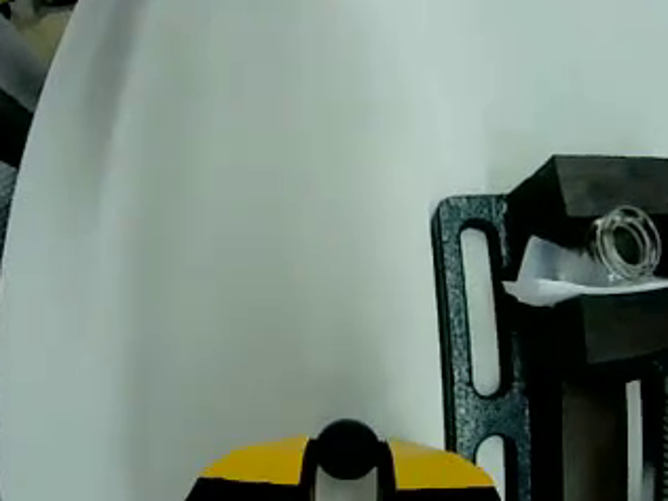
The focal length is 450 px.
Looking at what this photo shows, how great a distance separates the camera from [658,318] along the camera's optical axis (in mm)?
101

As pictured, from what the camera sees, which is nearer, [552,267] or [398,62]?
[552,267]

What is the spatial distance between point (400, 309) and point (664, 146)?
14.4 cm

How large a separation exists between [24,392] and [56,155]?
0.106 m

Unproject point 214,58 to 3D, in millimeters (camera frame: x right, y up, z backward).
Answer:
(-53, 85, -181)

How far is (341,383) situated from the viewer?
142mm

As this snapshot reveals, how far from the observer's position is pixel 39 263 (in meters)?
0.160

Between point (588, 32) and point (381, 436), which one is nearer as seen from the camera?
point (381, 436)

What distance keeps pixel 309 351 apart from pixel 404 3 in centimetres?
15.9

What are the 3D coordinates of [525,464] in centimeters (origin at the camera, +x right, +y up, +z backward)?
(6.3, -7.2, -12.7)

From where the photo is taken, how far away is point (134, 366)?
147mm

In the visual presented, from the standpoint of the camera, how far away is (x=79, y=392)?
0.475ft

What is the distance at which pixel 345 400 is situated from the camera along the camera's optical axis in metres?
0.140

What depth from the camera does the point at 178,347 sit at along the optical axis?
148 millimetres

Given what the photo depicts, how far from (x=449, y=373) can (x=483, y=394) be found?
0.014m

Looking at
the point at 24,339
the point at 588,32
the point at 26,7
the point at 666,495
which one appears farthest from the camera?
the point at 26,7

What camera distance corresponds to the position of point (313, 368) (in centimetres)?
14.4

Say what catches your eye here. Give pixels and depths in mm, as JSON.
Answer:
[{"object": "black metal vise", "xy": [633, 313], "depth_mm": 102}, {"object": "dark rubber stopper", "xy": [345, 453], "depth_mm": 112}]
